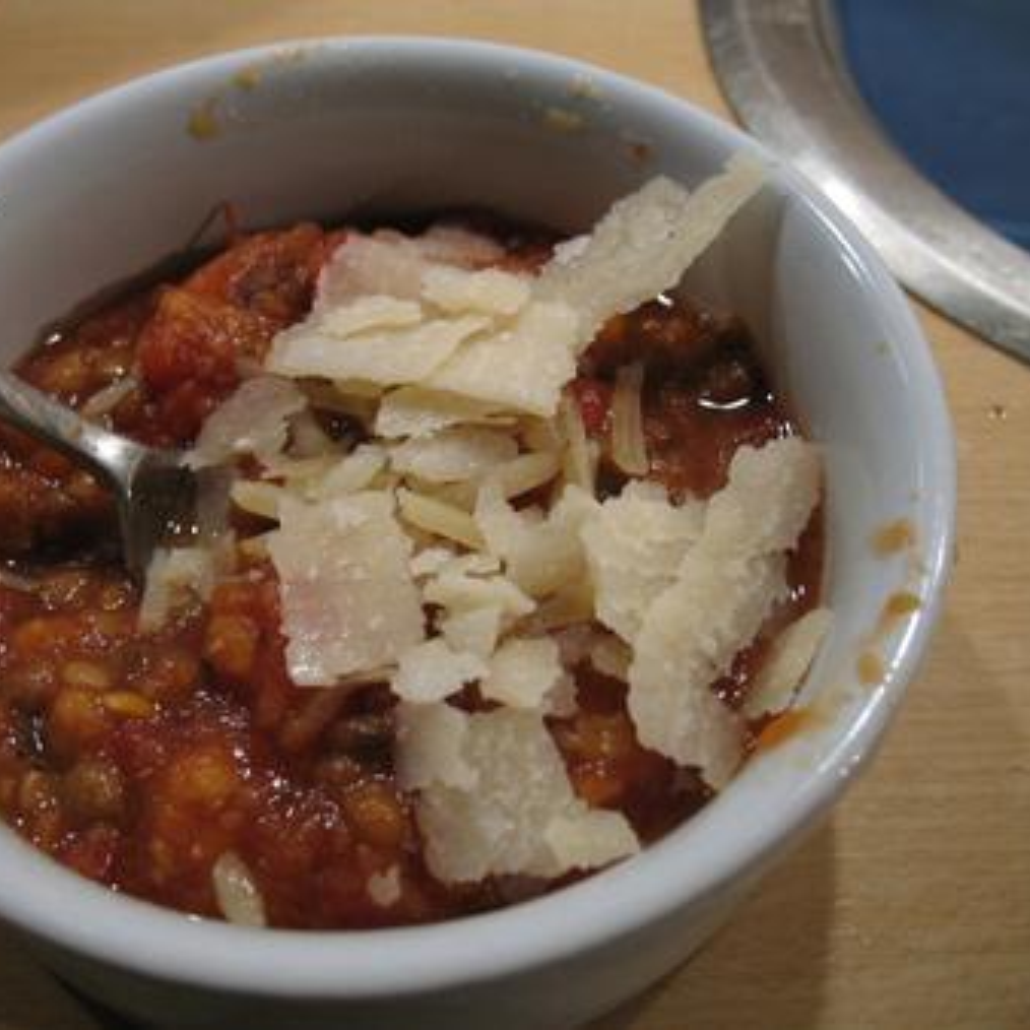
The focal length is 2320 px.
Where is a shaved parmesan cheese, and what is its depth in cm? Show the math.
Position in the image: (720, 607)
Opposite edges: (662, 754), (784, 440)
Size in pixels = √((784 − 662)² + (754 − 440)²) = 337 px
True size ≈ 3.3 cm
Distance = focal length × true size / size in pixels = 2320 × 3.3 / 337 = 22.7 cm
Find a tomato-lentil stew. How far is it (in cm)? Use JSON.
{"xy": [220, 665], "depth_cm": 23.7}
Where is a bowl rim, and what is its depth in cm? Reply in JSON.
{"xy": [409, 943], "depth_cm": 20.2}
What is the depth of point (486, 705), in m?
0.228
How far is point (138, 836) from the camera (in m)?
0.233
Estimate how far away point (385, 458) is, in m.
0.244
